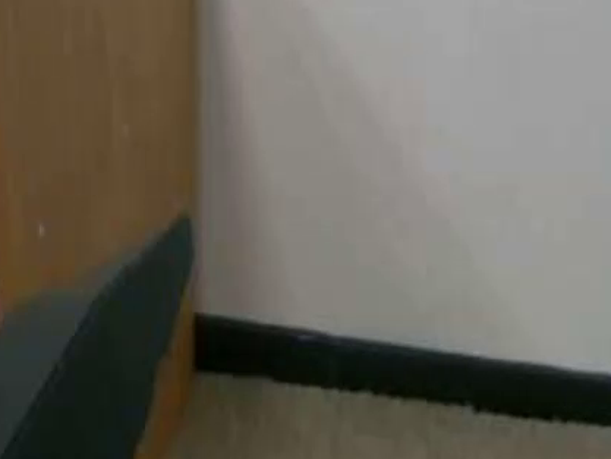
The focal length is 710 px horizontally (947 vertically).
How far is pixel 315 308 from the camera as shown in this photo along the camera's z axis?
81.8 centimetres

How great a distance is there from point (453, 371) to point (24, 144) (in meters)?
0.512

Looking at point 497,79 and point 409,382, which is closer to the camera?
point 497,79

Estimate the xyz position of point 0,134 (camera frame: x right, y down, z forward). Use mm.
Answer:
(-166, -41, 426)

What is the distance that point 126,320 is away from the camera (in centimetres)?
11.2

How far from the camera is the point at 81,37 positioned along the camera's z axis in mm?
496

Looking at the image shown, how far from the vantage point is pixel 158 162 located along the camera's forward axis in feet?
2.185

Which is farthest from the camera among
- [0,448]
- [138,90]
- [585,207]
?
[585,207]

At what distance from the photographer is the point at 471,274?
0.767 m

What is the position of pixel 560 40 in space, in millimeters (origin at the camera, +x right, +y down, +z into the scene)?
(249, -139, 659)

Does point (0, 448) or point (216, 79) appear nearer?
point (0, 448)

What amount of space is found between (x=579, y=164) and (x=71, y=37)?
483 mm

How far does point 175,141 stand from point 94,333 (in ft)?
2.006

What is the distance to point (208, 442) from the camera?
0.786 m

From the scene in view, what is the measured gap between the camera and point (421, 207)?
2.459 ft

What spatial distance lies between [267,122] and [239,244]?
0.376 ft

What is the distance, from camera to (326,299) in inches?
31.93

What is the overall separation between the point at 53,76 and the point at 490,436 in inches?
21.36

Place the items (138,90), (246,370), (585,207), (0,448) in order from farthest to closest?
(246,370) → (585,207) → (138,90) → (0,448)

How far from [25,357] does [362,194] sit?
0.667 metres

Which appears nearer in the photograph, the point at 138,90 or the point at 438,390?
the point at 138,90

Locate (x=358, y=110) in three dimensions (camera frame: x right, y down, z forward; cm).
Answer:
(5.5, -9.2, 72.4)

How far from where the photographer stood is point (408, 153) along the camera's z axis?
73.1 centimetres
